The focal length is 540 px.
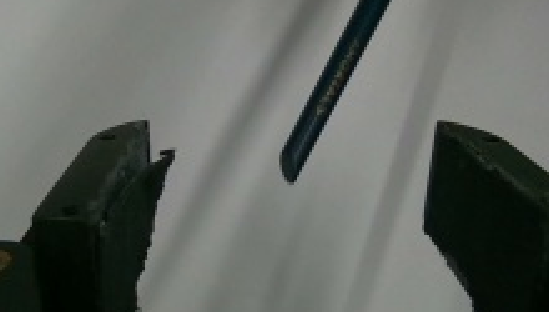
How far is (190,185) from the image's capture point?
0.588 feet

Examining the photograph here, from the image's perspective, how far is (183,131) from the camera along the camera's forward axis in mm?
187

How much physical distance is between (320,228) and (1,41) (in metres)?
0.14

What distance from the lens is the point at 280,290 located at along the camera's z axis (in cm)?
16.8

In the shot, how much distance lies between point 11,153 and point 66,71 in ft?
0.12

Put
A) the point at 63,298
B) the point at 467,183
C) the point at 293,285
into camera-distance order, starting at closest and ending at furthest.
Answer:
1. the point at 63,298
2. the point at 467,183
3. the point at 293,285

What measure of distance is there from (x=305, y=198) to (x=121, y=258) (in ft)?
0.36

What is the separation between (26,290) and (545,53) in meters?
0.22

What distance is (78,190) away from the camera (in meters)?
0.07

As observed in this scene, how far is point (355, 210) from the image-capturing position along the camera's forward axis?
182mm

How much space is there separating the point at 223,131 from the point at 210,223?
0.03 metres

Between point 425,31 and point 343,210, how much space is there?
85 mm

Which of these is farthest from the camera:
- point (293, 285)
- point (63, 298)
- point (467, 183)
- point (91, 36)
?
point (91, 36)

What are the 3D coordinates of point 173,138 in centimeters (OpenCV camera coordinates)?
(-3.5, -0.6, 18.6)

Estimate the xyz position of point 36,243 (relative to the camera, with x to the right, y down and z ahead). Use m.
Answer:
(-0.030, 0.011, 0.067)

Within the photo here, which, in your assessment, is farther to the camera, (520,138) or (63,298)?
(520,138)

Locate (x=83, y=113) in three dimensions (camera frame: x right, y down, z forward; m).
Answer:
(-0.067, -0.015, 0.186)

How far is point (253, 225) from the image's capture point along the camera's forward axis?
0.577 ft

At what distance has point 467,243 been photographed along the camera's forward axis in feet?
0.29

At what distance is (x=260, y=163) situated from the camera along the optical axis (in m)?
0.18

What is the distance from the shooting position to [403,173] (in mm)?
190

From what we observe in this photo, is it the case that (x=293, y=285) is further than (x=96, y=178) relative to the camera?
Yes

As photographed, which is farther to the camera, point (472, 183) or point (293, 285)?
point (293, 285)
